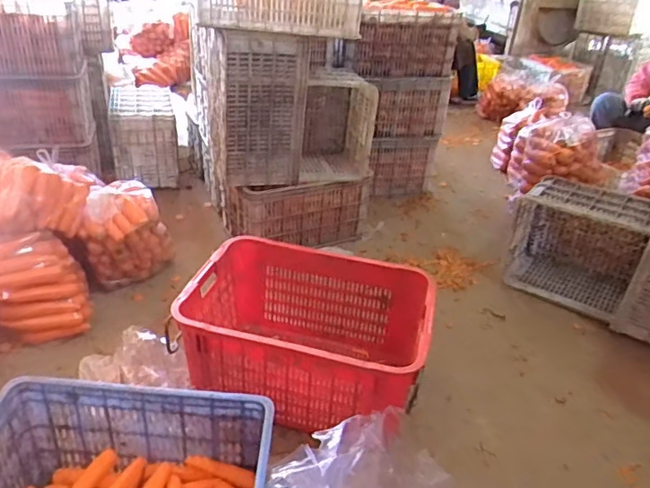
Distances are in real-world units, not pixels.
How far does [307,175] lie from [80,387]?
1233 mm

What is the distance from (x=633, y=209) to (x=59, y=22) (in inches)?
90.15

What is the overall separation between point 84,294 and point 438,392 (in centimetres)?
109.1

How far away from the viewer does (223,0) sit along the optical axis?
5.501 ft

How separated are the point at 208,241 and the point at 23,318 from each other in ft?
2.77

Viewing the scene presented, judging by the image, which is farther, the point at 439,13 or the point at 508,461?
the point at 439,13

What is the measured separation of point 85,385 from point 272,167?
3.623 feet

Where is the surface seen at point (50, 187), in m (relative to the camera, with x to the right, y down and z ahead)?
(-0.821, -0.170, 1.621)

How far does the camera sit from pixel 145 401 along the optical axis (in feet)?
3.65

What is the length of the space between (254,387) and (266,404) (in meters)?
0.24

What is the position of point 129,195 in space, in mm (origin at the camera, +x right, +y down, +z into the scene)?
(-663, -166, 1838)

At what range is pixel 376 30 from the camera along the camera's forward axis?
248.3 centimetres

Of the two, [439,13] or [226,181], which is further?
[439,13]

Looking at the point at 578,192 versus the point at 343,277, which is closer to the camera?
the point at 343,277

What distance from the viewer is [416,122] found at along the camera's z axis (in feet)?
9.22

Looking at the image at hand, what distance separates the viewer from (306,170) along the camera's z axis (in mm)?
2133

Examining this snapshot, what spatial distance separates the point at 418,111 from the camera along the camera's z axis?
108.63 inches

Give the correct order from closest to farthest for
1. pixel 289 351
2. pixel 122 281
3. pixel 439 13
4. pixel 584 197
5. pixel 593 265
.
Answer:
pixel 289 351, pixel 122 281, pixel 584 197, pixel 593 265, pixel 439 13

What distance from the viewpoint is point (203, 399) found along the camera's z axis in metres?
1.10

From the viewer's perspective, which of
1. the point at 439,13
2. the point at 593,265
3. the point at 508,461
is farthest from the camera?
the point at 439,13

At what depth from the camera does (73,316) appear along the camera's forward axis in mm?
1623

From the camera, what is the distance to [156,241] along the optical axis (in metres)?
1.87

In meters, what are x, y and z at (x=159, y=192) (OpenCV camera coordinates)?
(-0.785, -0.244, 2.564)
